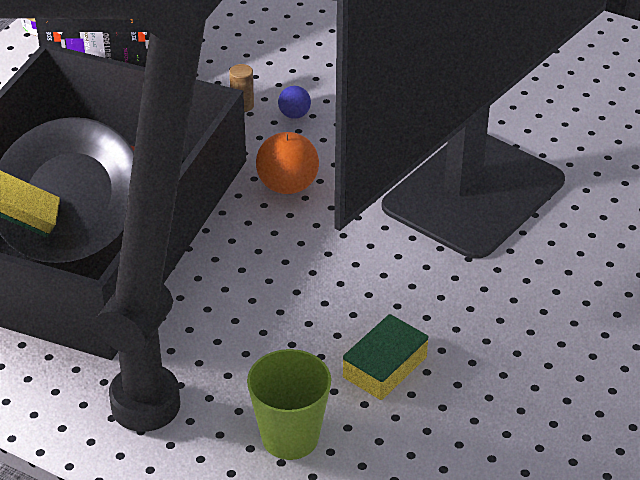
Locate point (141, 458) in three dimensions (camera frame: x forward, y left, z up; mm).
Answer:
(1595, 198, -242)

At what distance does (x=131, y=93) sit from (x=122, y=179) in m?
0.19

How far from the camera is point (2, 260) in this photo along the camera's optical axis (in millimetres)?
1657

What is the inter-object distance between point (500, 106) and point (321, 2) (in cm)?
37.3

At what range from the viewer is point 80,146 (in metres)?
1.84

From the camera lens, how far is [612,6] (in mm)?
2712

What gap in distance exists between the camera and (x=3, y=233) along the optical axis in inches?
70.95

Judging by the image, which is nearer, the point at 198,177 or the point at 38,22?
the point at 198,177

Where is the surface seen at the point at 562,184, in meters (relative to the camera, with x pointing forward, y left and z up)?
(1.932, -0.326, 0.075)

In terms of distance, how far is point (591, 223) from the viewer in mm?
1884

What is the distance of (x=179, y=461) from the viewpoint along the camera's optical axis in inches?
62.66

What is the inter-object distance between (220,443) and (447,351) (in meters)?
0.30

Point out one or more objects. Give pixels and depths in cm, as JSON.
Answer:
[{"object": "cup", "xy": [289, 390], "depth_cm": 161.5}, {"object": "cylinder", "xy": [243, 82], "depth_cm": 202.2}]

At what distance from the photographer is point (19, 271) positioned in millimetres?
1658

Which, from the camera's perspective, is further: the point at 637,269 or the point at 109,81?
the point at 109,81

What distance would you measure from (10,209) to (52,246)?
7.9 cm

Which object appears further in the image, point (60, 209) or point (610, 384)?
point (60, 209)

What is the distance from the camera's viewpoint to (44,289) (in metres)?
1.66
